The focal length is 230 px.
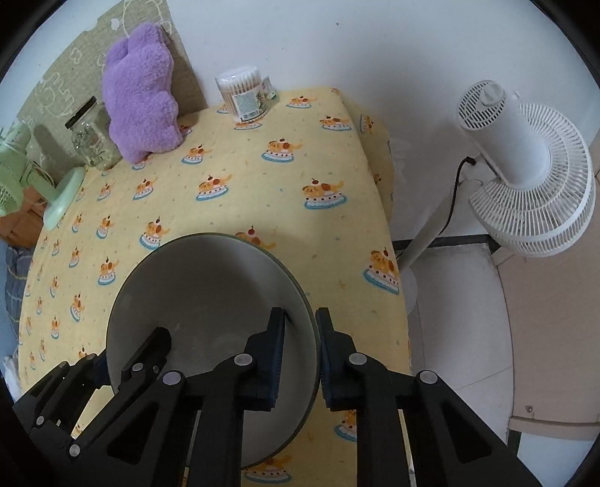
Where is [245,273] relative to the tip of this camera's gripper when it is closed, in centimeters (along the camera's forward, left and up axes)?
(0.3, 3.2, 2.7)

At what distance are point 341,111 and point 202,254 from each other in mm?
255

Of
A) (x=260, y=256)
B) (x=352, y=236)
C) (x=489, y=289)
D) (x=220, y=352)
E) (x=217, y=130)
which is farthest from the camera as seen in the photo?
(x=489, y=289)

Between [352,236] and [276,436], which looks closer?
[276,436]

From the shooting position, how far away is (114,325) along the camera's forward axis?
0.104 meters

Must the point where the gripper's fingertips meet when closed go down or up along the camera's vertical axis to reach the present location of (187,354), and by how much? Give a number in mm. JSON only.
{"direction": "down", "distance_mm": 34}

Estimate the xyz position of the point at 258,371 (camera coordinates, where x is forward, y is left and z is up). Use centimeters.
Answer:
(7.5, 1.4, -4.1)

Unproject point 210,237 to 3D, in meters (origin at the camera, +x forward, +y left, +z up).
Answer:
(0.121, 0.049, 0.011)

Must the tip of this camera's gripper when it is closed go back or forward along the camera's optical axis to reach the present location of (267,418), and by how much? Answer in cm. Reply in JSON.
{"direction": "back", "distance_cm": 2.5}

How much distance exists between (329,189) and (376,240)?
64mm

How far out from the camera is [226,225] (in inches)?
7.93

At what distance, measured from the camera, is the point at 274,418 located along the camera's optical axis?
0.327 ft

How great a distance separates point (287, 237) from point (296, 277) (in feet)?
0.116

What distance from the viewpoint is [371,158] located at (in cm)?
38.5

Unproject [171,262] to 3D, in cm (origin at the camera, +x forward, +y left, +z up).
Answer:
(12.8, 7.8, -0.3)

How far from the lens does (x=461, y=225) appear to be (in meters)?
0.759

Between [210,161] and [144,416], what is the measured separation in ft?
0.853

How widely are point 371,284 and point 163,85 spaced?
13.65 inches

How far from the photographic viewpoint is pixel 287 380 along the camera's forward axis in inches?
4.42

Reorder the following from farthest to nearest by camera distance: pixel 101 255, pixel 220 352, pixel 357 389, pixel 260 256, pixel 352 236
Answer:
pixel 101 255 > pixel 352 236 > pixel 220 352 > pixel 260 256 > pixel 357 389

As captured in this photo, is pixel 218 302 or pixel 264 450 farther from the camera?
pixel 218 302

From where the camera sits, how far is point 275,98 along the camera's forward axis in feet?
0.890

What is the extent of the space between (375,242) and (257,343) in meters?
0.128

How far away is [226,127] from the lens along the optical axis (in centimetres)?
26.9

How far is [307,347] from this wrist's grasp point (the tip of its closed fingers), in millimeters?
30

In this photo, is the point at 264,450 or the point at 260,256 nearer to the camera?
the point at 264,450

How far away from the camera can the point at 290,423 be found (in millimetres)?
84
